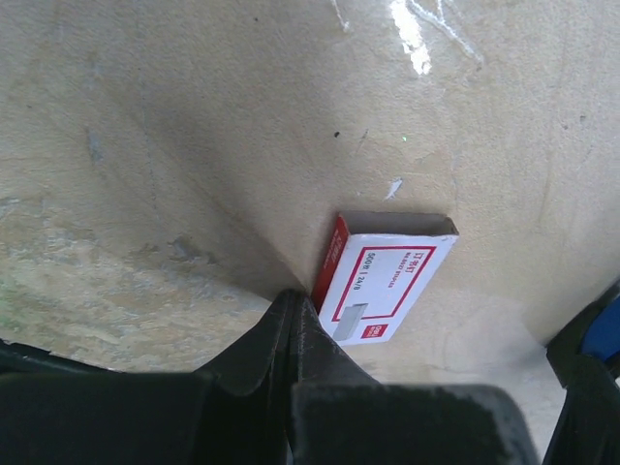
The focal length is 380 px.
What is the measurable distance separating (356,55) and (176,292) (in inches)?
3.83

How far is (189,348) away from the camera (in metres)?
0.163

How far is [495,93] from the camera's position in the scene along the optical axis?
0.324 ft

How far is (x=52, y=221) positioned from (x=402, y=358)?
0.598ft

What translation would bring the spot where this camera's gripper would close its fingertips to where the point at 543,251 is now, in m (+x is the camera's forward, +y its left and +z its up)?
(0.012, -0.105, 0.018)

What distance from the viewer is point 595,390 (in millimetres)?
193

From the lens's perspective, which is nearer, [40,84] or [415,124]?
[40,84]

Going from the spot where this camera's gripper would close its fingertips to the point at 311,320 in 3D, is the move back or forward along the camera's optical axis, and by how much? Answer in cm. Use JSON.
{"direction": "back", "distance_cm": 3.9}

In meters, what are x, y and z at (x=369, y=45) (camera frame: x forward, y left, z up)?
(0.084, -0.012, 0.042)

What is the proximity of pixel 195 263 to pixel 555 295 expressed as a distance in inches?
7.07

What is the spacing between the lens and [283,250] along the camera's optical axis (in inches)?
5.03

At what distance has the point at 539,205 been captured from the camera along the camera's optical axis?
137 mm

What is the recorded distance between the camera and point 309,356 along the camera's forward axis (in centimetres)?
8.2

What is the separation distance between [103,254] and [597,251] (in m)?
0.200

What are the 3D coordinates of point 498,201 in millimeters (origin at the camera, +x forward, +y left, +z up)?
(130, -63, 12)

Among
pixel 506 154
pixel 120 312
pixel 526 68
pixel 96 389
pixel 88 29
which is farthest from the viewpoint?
pixel 120 312

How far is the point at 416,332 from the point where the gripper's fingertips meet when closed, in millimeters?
79

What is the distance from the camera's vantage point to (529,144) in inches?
4.49

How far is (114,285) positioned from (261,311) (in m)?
0.055

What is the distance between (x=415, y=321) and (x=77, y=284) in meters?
0.143

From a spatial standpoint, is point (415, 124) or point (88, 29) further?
point (415, 124)

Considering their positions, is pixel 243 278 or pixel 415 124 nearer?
pixel 415 124

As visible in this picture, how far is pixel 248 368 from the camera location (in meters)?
0.075

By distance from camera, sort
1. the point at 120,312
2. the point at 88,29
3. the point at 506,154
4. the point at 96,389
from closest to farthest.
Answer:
the point at 96,389 < the point at 88,29 < the point at 506,154 < the point at 120,312

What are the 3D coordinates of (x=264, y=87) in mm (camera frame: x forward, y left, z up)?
(86, 12, 34)

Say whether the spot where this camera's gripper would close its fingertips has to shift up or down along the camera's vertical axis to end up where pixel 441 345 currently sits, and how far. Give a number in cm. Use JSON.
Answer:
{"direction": "down", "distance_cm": 3.7}

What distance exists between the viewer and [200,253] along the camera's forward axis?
12.1 centimetres
